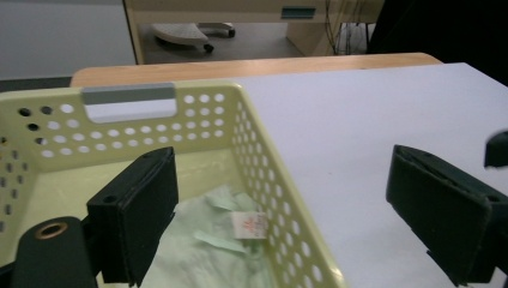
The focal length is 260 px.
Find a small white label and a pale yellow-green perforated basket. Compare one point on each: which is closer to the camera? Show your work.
Small white label: at (249, 221), depth ≈ 20.8 cm
Pale yellow-green perforated basket: at (66, 153), depth ≈ 24.9 cm
Comparison: 20.8 < 24.9
Answer: small white label
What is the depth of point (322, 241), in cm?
15.0
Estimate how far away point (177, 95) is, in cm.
25.1
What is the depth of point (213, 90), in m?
0.26
